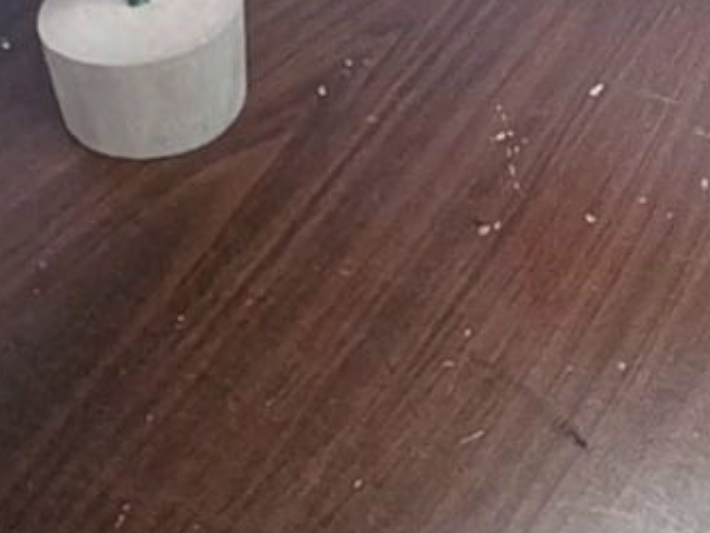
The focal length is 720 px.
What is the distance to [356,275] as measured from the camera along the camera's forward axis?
0.799ft

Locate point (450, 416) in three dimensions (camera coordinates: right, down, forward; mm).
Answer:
(30, 46, 218)

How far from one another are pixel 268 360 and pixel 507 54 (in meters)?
0.185

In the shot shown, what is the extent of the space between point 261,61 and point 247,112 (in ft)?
0.107

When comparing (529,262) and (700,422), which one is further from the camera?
(529,262)

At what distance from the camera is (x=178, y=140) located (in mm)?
261

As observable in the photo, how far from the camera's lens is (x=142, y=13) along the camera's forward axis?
0.786 ft

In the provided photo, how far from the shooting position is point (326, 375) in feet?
0.727

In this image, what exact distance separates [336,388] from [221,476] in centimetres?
4.5

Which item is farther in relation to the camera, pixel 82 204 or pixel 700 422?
pixel 82 204

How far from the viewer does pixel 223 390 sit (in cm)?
21.5

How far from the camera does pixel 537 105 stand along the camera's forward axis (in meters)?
0.298

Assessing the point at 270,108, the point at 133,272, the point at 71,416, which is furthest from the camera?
the point at 270,108

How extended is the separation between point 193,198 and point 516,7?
7.60 inches

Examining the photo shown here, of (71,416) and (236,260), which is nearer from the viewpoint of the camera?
(71,416)

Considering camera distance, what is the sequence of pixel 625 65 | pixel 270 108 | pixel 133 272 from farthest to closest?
pixel 625 65 > pixel 270 108 > pixel 133 272

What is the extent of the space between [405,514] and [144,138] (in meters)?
0.161

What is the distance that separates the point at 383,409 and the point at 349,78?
0.482ft

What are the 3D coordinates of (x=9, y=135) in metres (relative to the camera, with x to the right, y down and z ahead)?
(-0.140, -0.053, 0.266)

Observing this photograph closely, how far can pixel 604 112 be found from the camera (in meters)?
0.301

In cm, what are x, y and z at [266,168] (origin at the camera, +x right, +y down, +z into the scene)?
(-3.3, -3.7, 26.6)

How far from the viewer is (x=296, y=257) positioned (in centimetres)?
24.5

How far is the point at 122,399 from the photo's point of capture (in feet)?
0.691
